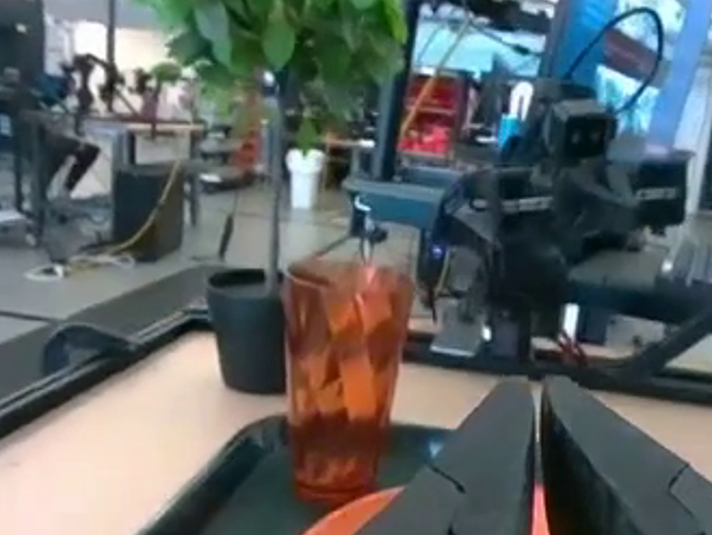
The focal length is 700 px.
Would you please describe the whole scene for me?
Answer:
The view looks past a gripper's dark fingers across a tabletop in what seems to be a workshop or robotics lab. Tableware sits on a tray in front, with a potted plant just behind it. Black robotic equipment stands on the right, and cluttered work areas fill the blurry background.
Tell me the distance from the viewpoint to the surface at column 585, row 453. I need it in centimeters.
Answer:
7.4
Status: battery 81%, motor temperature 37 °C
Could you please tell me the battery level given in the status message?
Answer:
81%
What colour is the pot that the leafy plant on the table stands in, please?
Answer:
The plant's pot is black.
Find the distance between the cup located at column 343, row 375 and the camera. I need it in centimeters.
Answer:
48.7
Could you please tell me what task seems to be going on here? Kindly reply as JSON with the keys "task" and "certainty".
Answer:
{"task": "a robot gripper appears to be handling or clearing tableware on a tray", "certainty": "low"}
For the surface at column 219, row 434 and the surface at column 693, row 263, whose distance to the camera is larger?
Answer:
surface at column 693, row 263
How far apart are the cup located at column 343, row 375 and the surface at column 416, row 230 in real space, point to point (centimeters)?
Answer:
87.2
